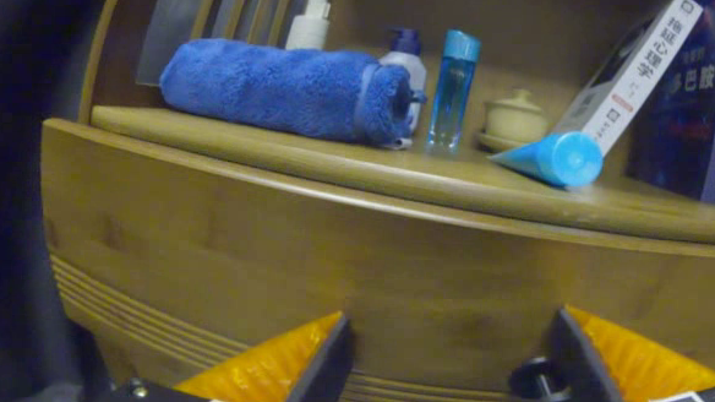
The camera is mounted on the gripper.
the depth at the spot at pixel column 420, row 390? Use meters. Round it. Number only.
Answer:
0.15
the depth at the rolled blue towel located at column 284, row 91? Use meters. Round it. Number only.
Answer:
0.22
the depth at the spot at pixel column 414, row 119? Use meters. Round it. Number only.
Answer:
0.43
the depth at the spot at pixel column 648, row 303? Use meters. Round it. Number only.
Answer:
0.13
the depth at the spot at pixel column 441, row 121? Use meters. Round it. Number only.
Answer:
0.41
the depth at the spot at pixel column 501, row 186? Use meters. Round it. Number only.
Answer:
0.16
